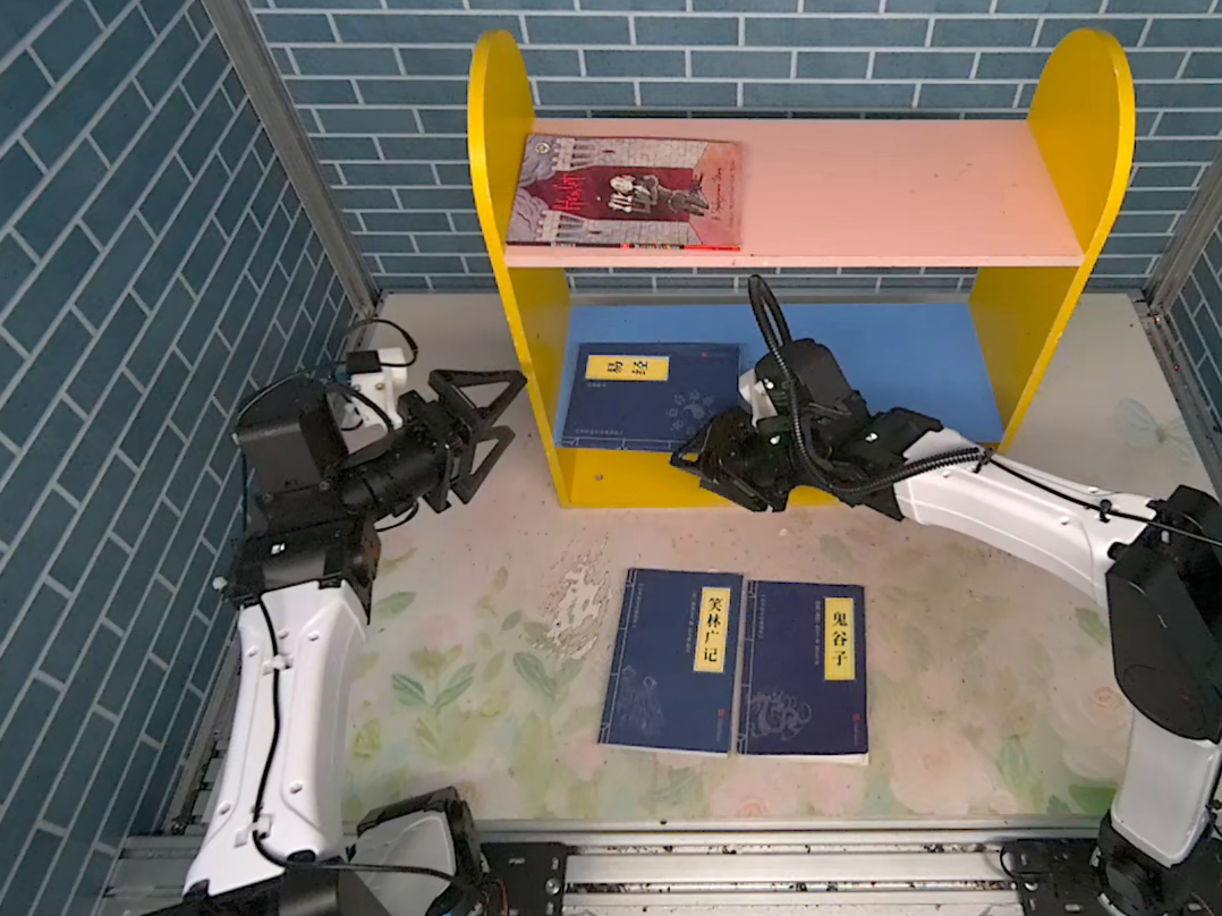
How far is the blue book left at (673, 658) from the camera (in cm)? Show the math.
Real span ≈ 14.3 cm
Endpoints: (606, 653), (740, 664)
Span in the image = √((740 − 606)² + (664 − 653)²) = 134 px
Focal length ≈ 830 px
Distance = focal length × real span ÷ span in the image = 830 × 14.3 ÷ 134 = 88.6 cm
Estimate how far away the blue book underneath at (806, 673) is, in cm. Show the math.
Real span ≈ 13.4 cm
Endpoints: (741, 673), (871, 673)
Span in the image = 871 − 741 = 130 px
Distance = focal length × real span ÷ span in the image = 830 × 13.4 ÷ 130 = 85.6 cm
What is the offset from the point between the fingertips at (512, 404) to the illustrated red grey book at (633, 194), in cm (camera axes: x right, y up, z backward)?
11.1, 18.7, 1.6
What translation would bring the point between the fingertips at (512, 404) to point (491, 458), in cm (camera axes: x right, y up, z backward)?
-2.0, -5.0, -0.2
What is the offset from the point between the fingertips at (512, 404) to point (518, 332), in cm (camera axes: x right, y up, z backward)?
0.2, 6.5, -1.2
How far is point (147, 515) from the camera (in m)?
0.814
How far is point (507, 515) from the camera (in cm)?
100.8
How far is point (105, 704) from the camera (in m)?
0.747
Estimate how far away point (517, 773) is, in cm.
82.1
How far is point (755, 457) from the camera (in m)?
0.771
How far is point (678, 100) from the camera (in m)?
1.041
